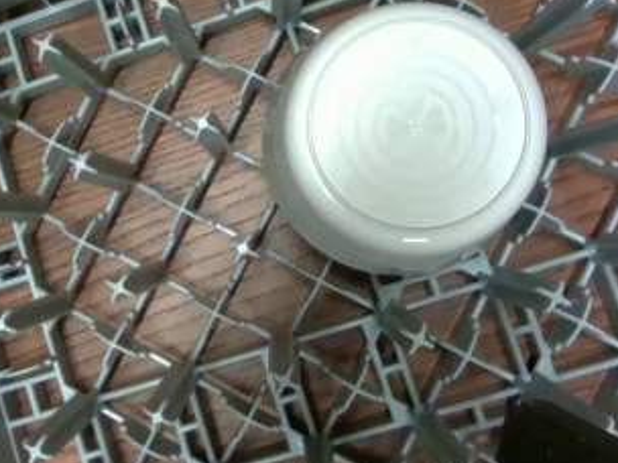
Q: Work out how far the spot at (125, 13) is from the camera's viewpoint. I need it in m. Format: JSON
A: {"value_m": 0.338}
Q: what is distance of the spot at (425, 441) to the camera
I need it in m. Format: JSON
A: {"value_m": 0.325}
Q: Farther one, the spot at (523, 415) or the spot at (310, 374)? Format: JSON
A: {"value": "spot at (310, 374)"}
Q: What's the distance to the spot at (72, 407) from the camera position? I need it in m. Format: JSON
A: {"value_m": 0.325}
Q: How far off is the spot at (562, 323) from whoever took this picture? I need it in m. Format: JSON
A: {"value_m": 0.344}
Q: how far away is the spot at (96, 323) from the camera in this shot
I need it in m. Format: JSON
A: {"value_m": 0.340}
